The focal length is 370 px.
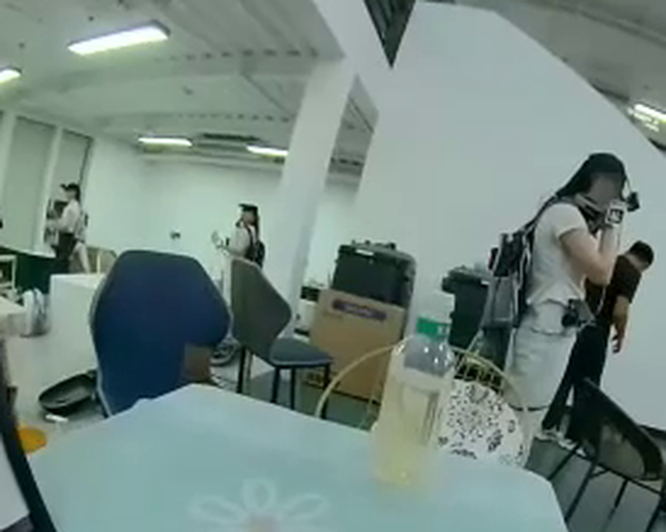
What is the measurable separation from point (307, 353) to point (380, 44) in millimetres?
2732

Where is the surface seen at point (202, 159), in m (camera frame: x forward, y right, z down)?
(5.289, -1.774, -1.463)

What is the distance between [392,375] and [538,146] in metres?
3.164

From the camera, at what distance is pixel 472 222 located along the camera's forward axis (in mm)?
2985

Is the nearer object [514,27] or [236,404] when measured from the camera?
[236,404]

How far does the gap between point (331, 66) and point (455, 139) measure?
1172 millimetres

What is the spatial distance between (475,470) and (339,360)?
83.11 inches

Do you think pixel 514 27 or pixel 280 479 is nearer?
pixel 280 479

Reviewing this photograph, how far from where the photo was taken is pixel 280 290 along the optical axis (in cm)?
270.6

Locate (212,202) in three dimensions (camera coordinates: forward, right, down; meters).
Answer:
(5.175, -1.589, -0.851)

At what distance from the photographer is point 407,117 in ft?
10.811

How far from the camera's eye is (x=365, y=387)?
2.607 metres

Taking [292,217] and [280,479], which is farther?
[292,217]

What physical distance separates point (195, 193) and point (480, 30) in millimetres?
3929

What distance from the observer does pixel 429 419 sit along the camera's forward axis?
38.5 cm

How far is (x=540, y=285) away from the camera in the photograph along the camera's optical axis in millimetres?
1202

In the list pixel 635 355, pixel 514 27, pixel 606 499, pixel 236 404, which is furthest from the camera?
pixel 514 27

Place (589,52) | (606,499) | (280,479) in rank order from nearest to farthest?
(280,479) → (606,499) → (589,52)

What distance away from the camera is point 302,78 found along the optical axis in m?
3.347

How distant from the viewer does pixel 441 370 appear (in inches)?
15.37

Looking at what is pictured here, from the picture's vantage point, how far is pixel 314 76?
276.7 cm

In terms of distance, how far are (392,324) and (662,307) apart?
243.2 centimetres

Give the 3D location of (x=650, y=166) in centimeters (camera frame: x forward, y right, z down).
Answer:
(249.9, 263.7, -107.5)
